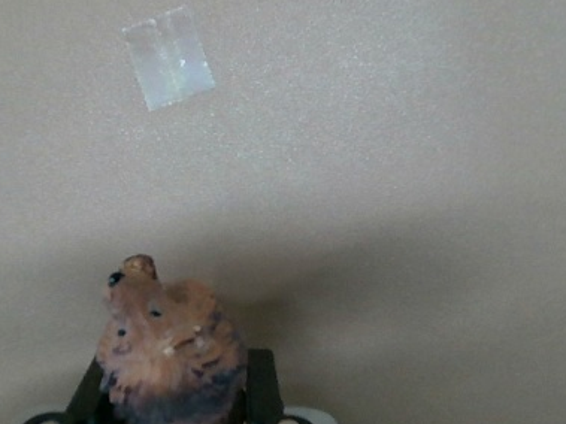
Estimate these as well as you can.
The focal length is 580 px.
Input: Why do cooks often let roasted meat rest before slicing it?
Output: Resting lets the juices settle back into the meat so less runs out when it is cut.
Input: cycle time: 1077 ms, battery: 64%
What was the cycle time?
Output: The cycle time was 1077 ms.
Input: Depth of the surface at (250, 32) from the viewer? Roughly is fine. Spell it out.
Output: Nineteen centimetres.
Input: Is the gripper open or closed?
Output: The gripper is partly open, with its fingers on either side of the figurine.
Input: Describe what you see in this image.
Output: A brownish-orange animal figurine sits between dark gripper fingers at the bottom of the view, above a plain beige surface with a small translucent square on it.
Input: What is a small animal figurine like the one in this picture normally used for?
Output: It is normally used as a decoration or a toy.
